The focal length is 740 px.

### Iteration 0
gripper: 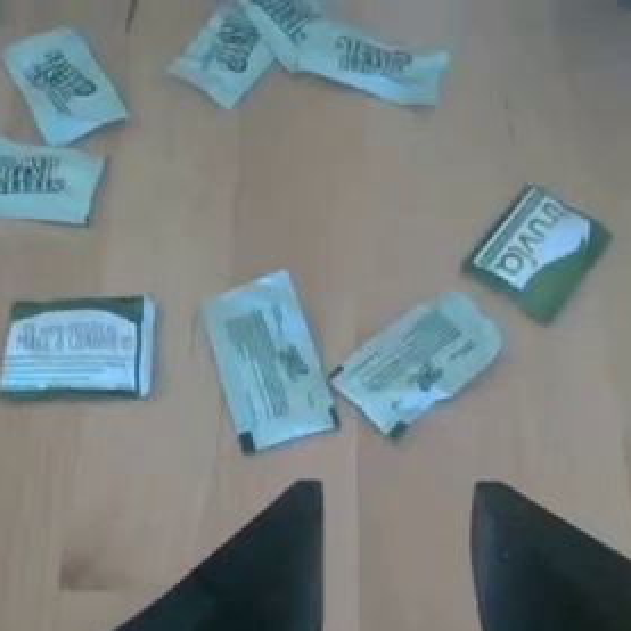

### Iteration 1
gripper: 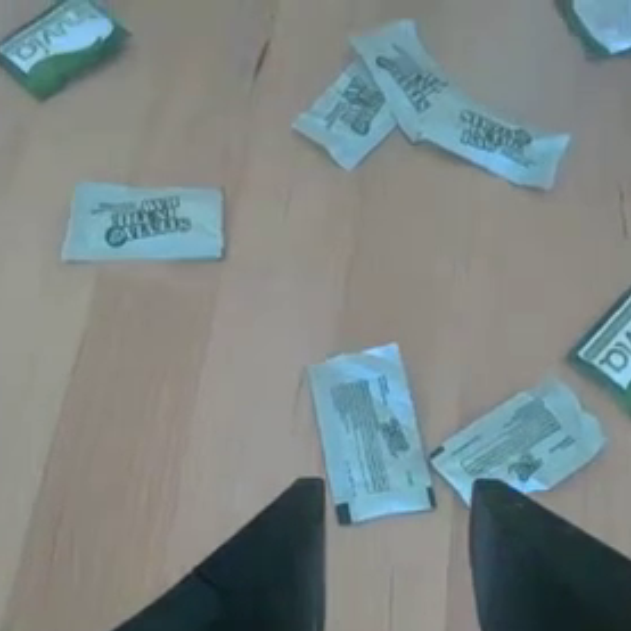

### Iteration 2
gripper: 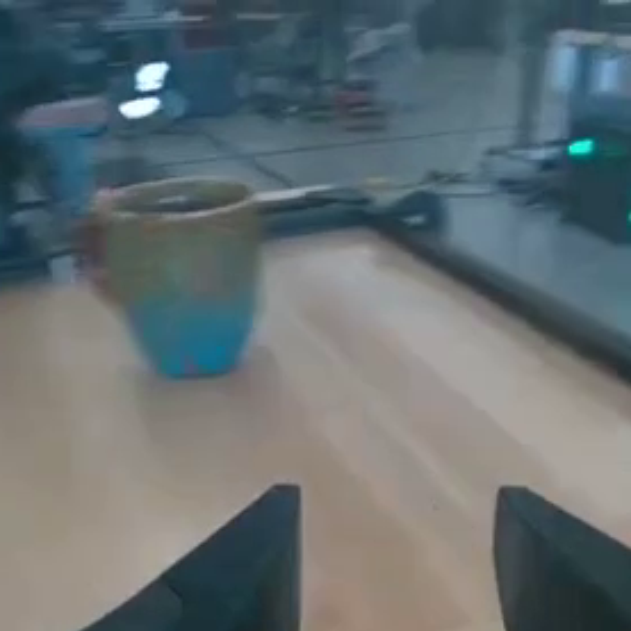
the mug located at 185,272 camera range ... 438 millimeters
